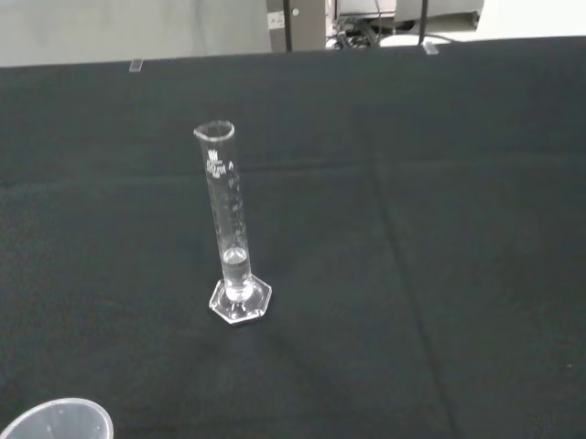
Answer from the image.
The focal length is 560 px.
<question>Is the point at (331, 288) more remote from the camera than the graduated cylinder located at (230, 229)? True or false?</question>
<answer>True</answer>
<question>How far is the point at (6, 42) from me, looking through this camera?</question>
<answer>174.2 centimetres</answer>
<question>The point at (102, 152) or the point at (204, 384): which one is farther away from the camera?</question>
<answer>The point at (102, 152)</answer>
<question>Who is nearer to the camera, the point at (220, 376) or the point at (191, 153)?</question>
<answer>The point at (220, 376)</answer>
<question>The point at (560, 386) — depth?</question>
<answer>47.6 centimetres</answer>
